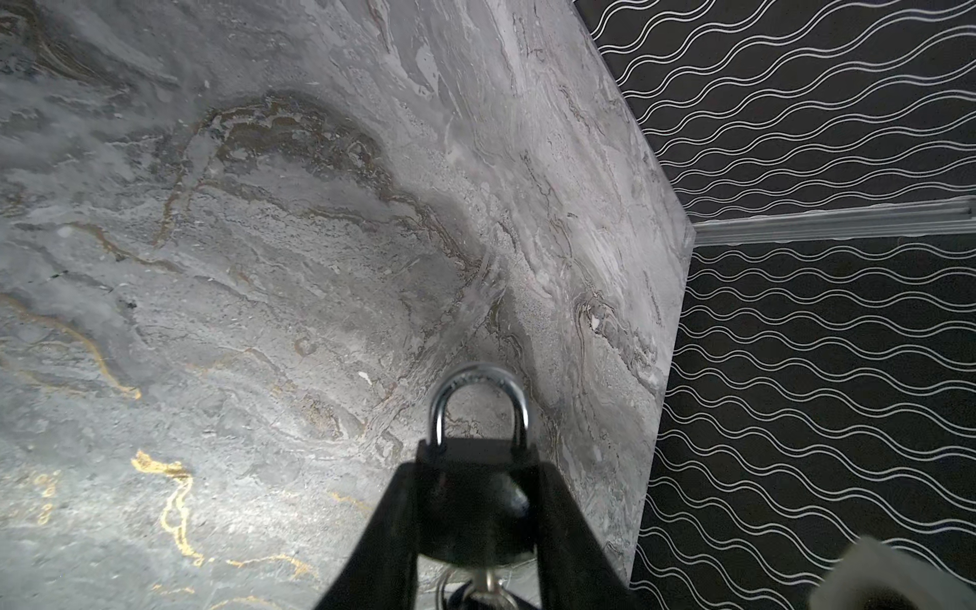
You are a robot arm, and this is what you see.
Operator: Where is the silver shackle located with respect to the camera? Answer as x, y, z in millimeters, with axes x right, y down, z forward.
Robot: (-3, 21, 86)
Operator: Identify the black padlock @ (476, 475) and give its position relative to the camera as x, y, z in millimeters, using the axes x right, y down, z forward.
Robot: (-1, 42, 81)
